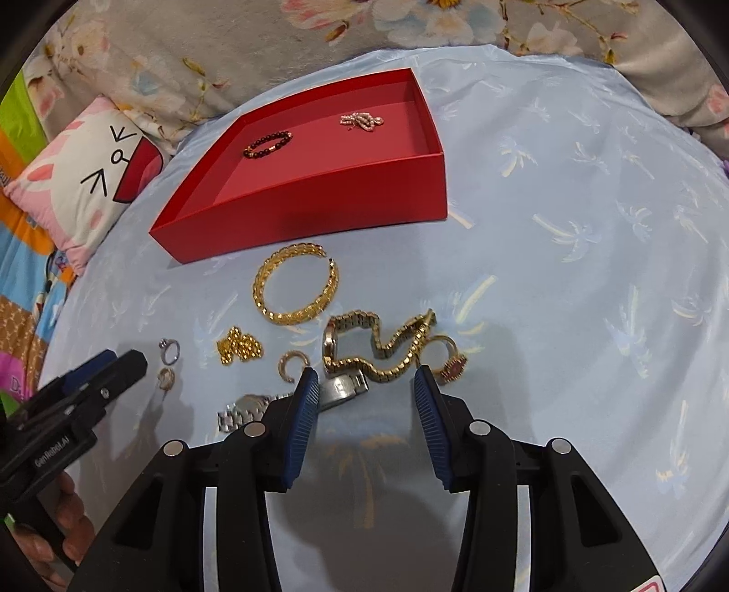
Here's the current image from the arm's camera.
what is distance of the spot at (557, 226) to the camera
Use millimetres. About 150 millimetres.
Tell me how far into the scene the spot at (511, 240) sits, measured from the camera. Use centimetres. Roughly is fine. Roughly 15 centimetres.
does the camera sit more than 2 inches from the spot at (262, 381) Yes.
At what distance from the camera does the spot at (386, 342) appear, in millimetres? Somewhere near 142 millimetres.
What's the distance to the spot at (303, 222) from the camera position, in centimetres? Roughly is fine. 18 centimetres or so.
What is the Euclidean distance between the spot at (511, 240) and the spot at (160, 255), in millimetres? roughly 340 millimetres
